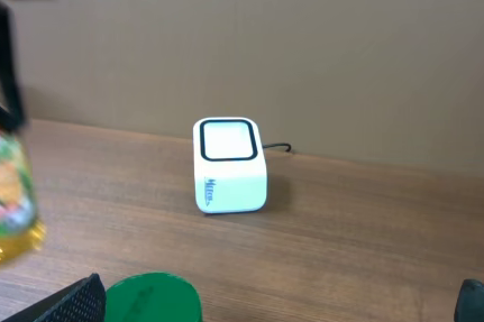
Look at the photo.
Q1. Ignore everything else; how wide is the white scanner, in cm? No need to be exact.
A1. 9 centimeters

